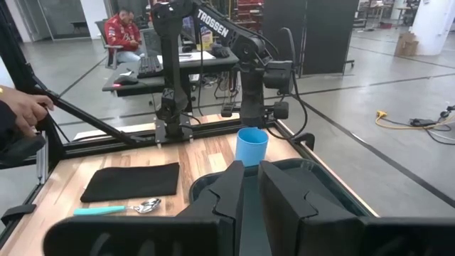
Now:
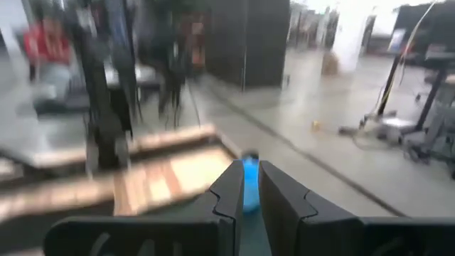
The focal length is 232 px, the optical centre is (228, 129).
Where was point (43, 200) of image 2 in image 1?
[124, 163]
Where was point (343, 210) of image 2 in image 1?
on the gripper
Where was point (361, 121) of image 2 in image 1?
[442, 113]
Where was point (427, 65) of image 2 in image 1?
out of view
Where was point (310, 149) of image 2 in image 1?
[372, 140]
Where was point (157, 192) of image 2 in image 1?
[215, 164]
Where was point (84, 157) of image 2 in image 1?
[154, 129]
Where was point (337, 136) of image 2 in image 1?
[408, 127]
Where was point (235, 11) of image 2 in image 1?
out of view
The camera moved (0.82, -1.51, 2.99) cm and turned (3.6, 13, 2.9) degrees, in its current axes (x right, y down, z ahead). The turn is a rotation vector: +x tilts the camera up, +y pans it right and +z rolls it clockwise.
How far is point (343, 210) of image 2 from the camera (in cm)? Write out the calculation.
Match in image 1: it moves with the camera, so can't triangulate
Depth by eye ≈ 6.1 cm
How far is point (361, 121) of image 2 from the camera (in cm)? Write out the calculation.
Match in image 1: (442, 113)
Lens distortion: small
Corrected for the turn = (442, 113) rotated by (-3.6, -13, -2.9) degrees = (359, 121)
Shift in x = 359 − 361 = -2 px, too small to triangulate
Depth by eye ≈ 322.1 cm
